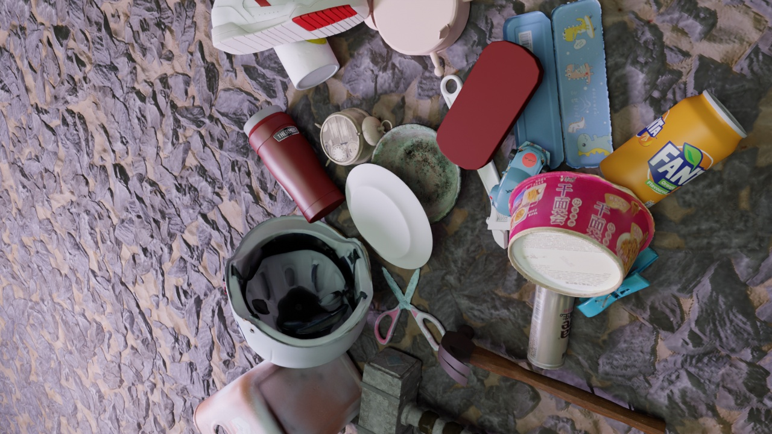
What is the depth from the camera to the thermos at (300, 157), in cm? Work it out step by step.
Edges: (257, 112), (329, 213)
True span parallel to the image plane ≈ 21.5 cm
Span in the image = √((329 - 257)² + (213 - 112)²) = 124 px
Focal length ≈ 550 px
Depth = focal length × true span / span in the image = 550 × 21.5 / 124 = 95.4 cm
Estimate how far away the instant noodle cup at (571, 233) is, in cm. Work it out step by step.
Edges: (509, 233), (653, 233)
True span parallel to the image plane ≈ 17.8 cm
Span in the image = 653 - 509 = 144 px
Depth = focal length × true span / span in the image = 550 × 17.8 / 144 = 68.0 cm
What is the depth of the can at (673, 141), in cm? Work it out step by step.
Edges: (613, 183), (721, 103)
True span parallel to the image plane ≈ 15.6 cm
Span in the image = √((721 - 613)² + (183 - 103)²) = 134 px
Depth = focal length × true span / span in the image = 550 × 15.6 / 134 = 64.0 cm
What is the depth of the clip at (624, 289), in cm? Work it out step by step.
Edges: (582, 313), (657, 256)
True span parallel to the image plane ≈ 12.5 cm
Span in the image = √((657 - 582)² + (313 - 256)²) = 94 px
Depth = focal length × true span / span in the image = 550 × 12.5 / 94 = 73.1 cm
